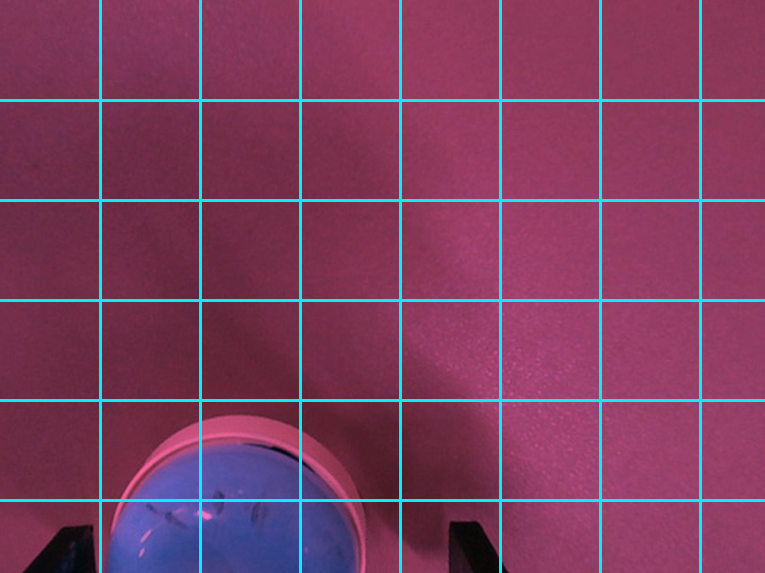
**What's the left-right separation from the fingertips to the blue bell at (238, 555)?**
Left: 0.4 centimetres.

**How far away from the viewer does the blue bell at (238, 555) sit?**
12.3 centimetres.

